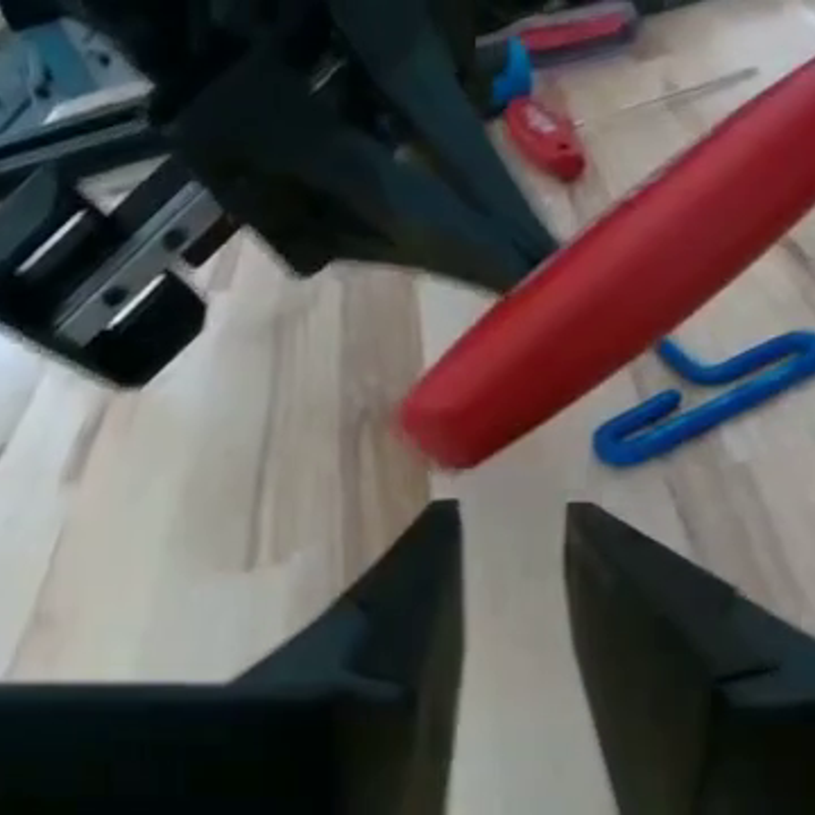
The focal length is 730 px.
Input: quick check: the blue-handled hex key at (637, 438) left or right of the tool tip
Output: The side of the gripper that the blue-handled hex key at (637, 438) is on is the right.
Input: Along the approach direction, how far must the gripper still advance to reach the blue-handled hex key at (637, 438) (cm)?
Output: The blue-handled hex key at (637, 438) lies ahead of the gripper tips, along the gripper axis, by 11 centimetres.
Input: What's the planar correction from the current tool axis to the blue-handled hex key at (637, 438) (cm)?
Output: The in-plane displacement from the gripper axis to the blue-handled hex key at (637, 438) amounts to 5 centimetres to the right and 3 centimetres down.
